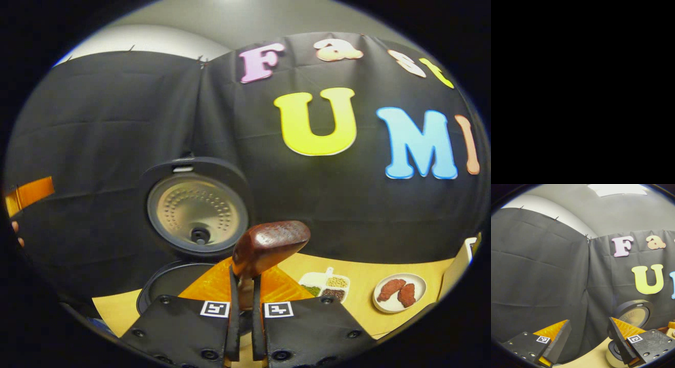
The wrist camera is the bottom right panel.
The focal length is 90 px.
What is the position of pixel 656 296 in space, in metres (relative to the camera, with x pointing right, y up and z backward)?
(0.704, -0.226, -0.559)

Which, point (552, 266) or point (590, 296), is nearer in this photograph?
point (552, 266)

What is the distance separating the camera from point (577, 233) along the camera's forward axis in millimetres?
1183

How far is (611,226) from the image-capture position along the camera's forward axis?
8.387 feet

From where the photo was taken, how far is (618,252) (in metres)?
0.994

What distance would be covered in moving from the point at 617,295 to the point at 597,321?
432 millimetres

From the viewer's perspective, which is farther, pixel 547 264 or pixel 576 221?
pixel 576 221

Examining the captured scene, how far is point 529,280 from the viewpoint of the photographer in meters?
0.552

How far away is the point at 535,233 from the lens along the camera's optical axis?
62.3 centimetres

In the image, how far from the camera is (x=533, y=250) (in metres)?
0.606

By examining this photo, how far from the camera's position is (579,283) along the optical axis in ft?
3.251

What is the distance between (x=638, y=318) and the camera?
33.0cm

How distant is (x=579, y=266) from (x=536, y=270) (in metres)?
0.565

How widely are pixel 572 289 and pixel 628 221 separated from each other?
3024mm

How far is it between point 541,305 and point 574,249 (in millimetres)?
857

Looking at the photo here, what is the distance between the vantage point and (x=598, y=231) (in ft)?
10.098

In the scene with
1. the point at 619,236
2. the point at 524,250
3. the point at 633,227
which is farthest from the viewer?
the point at 633,227

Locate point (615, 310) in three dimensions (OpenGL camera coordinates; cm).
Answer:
(14.2, -17.7, -32.2)

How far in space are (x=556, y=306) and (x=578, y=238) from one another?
3.611 feet

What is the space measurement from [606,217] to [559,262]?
9.014 ft

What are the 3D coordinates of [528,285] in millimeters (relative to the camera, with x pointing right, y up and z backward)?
(-411, -83, -535)

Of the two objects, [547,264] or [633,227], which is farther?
[633,227]

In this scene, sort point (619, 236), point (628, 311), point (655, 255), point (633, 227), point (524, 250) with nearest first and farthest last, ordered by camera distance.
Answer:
1. point (628, 311)
2. point (524, 250)
3. point (655, 255)
4. point (619, 236)
5. point (633, 227)
